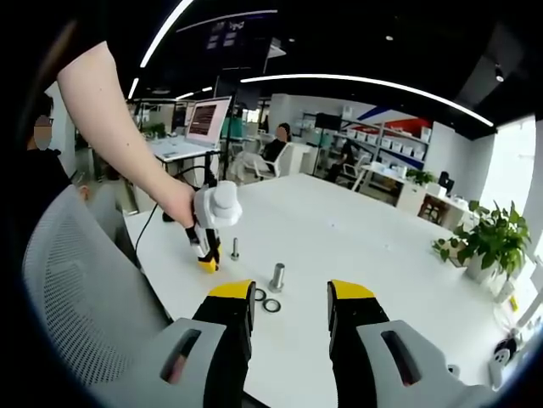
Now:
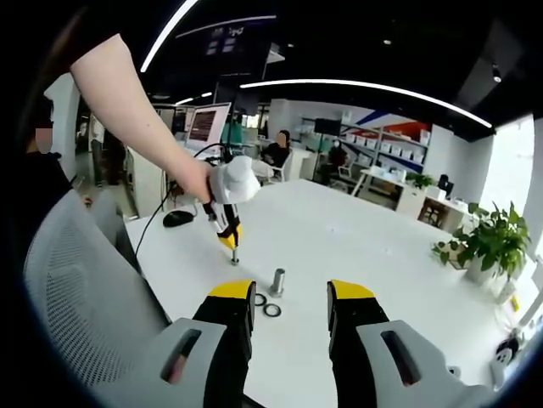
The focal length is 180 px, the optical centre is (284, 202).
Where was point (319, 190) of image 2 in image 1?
[319, 186]
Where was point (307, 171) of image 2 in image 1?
[307, 165]
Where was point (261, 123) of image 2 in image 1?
[262, 118]
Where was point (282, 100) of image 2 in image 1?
[283, 95]
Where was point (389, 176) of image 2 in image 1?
[390, 172]
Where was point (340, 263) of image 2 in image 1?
[340, 259]
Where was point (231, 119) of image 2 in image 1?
[231, 113]
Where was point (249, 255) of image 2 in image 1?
[249, 250]
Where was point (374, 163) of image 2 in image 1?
[375, 159]
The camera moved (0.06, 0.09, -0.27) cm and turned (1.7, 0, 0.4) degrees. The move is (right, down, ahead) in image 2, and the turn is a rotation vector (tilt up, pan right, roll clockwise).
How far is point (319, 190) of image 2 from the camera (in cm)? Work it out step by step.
In image 1: (319, 186)
Lens distortion: small
With the camera's turn undone = (319, 186) rotated by (-1.7, 0, -0.4) degrees = (319, 191)
Disparity in y = 191 − 190 = 1 px, too small to triangulate
Estimated depth ≈ 112.6 cm
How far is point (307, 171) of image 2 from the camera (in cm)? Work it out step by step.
In image 1: (307, 165)
Lens distortion: small
With the camera's turn undone = (307, 165) rotated by (-1.7, 0, -0.4) degrees = (307, 170)
Disparity in y = 170 − 171 = -1 px, too small to triangulate
Estimated depth ≈ 395.0 cm
